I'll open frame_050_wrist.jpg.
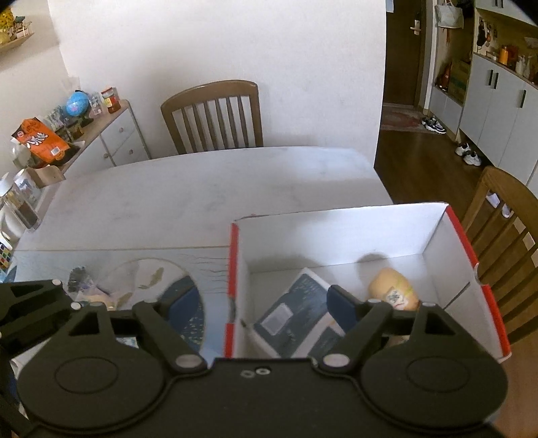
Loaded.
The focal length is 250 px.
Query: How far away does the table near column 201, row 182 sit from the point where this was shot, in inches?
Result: 20.6 inches, roughly.
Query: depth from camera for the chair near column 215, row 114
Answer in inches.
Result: Roughly 43.8 inches.
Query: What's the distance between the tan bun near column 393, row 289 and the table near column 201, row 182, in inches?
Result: Straight line: 16.9 inches.
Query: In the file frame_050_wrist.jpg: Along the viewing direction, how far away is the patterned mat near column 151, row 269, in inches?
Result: About 15.3 inches from the camera.
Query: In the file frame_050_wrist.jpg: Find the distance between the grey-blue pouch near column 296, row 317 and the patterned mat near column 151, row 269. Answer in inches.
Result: Approximately 10.3 inches.
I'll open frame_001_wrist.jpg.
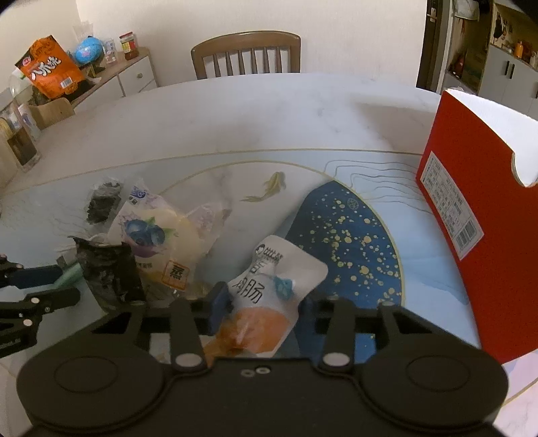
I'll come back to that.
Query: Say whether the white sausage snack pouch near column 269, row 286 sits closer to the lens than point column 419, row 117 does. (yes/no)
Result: Yes.
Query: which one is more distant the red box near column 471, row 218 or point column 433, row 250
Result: I think point column 433, row 250.
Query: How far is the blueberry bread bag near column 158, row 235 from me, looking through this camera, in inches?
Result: It's roughly 6.2 inches from the lens.
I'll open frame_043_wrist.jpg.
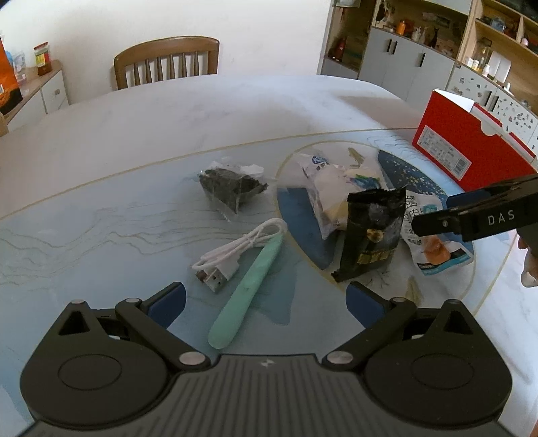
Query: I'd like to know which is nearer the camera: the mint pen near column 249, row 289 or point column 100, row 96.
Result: The mint pen near column 249, row 289, it seems.
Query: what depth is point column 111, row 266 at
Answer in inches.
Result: I'd say 6.5 inches.
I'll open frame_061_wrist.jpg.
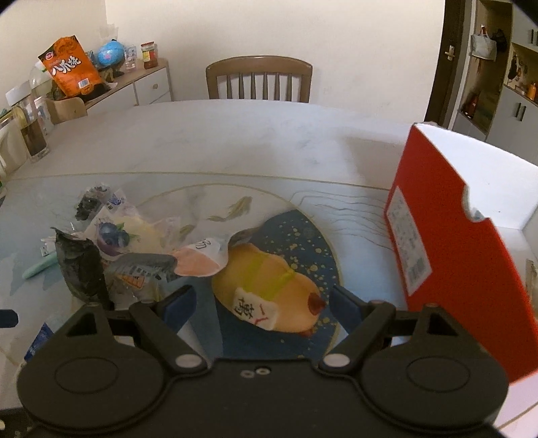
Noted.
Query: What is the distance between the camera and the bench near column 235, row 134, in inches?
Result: Somewhere near 15.1 inches.
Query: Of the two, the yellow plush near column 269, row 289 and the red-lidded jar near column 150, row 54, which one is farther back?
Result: The red-lidded jar is farther.
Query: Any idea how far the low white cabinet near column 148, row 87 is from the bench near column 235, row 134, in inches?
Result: Around 32.5 inches.
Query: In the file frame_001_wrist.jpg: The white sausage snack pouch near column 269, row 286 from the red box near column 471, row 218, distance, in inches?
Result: Estimated: 6.5 inches.
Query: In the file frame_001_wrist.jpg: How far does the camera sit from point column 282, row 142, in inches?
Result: About 11.3 inches from the camera.
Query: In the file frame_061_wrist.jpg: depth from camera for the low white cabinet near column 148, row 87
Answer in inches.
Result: The camera is 34.6 inches from the low white cabinet near column 148, row 87.
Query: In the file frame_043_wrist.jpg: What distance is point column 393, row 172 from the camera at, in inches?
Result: 11.5 inches.
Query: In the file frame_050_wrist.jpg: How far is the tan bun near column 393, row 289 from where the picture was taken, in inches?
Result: The tan bun near column 393, row 289 sits about 10.4 inches away.
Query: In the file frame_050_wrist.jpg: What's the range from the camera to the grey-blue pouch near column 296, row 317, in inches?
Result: About 10.2 inches from the camera.
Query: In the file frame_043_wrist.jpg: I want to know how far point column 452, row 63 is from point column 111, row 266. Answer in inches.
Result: About 93.5 inches, straight-line.
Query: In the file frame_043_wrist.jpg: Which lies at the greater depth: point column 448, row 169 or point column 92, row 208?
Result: I'd go with point column 448, row 169.
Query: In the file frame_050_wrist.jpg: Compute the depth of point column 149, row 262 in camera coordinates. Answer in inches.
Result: About 15.7 inches from the camera.
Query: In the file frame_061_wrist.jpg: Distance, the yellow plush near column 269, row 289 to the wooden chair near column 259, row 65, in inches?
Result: About 41.8 inches apart.
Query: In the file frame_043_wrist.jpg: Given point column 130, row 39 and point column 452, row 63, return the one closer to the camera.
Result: It's point column 130, row 39.
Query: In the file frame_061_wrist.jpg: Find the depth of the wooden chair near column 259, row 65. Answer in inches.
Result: 35.5 inches from the camera.
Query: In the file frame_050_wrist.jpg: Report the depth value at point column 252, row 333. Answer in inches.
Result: Its depth is about 9.7 inches.
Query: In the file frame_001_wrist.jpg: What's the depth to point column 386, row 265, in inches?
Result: Point column 386, row 265 sits about 7.0 inches away.
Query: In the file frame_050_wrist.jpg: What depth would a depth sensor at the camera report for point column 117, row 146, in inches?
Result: It's 40.2 inches away.
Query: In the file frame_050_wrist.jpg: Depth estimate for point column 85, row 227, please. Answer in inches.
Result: 19.4 inches, roughly.
